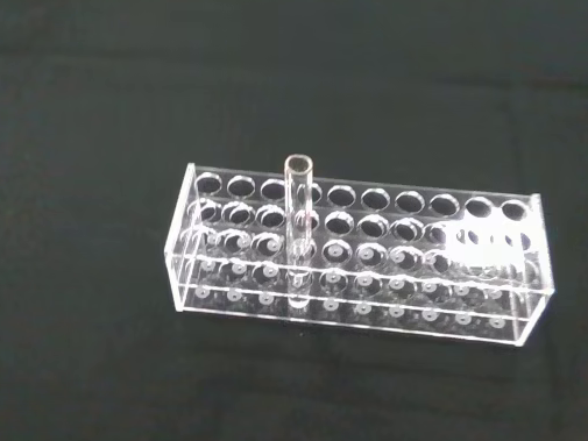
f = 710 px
| the tube z-depth | 452 millimeters |
| the rack @ (406, 260) or the spot at pixel (1, 139) nearer camera | the rack @ (406, 260) |
| Distance (the spot at pixel (219, 313), the spot at pixel (450, 219)) | 182 millimeters |
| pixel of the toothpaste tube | can't see any toothpaste tube |
